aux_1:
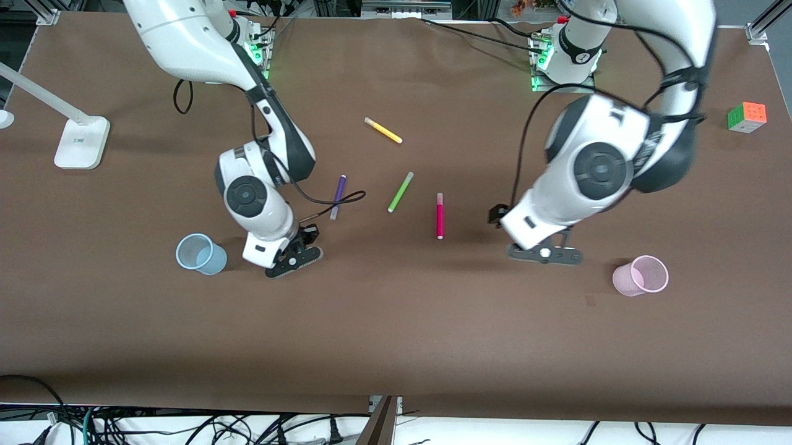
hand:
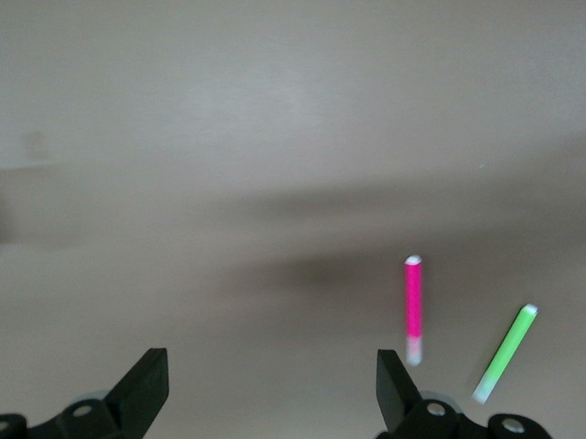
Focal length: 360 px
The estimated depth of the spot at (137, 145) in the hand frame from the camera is 14 in.
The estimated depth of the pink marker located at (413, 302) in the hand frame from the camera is 16 in.
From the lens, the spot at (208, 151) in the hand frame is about 15 in away.
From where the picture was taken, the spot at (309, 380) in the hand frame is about 17 in away.
